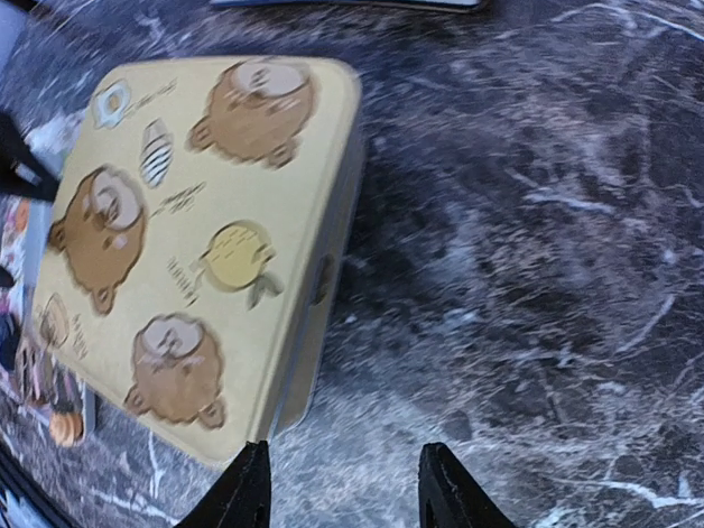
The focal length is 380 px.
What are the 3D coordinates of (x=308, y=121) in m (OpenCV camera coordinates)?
(-0.018, -0.059, 0.151)

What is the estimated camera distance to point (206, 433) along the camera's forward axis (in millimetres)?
142

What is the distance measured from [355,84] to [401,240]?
3.19 inches

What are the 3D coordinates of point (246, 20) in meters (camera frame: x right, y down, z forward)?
(-0.080, -0.186, 0.245)

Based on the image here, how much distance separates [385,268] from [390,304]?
0.02 meters

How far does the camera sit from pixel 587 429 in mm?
155

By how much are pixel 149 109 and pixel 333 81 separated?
0.11 m

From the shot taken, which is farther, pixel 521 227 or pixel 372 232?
pixel 372 232

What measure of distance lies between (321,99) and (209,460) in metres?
0.16

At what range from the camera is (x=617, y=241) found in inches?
6.31

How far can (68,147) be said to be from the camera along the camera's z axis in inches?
11.52

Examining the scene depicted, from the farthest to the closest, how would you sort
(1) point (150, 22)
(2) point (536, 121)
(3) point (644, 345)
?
(1) point (150, 22) → (2) point (536, 121) → (3) point (644, 345)

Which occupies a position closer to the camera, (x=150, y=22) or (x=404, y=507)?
(x=404, y=507)

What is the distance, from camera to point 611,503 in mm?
143

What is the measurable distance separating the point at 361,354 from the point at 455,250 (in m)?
0.07

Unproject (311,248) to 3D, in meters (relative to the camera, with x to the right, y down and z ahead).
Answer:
(-0.015, -0.006, 0.143)

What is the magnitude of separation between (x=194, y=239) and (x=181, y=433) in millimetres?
86

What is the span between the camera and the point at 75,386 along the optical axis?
0.24 metres

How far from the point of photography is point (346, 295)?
200mm

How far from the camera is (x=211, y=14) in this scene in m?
0.26

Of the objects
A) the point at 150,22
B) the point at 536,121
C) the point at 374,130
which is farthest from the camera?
the point at 150,22

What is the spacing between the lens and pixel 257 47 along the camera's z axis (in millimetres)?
238

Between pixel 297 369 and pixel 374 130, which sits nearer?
pixel 297 369
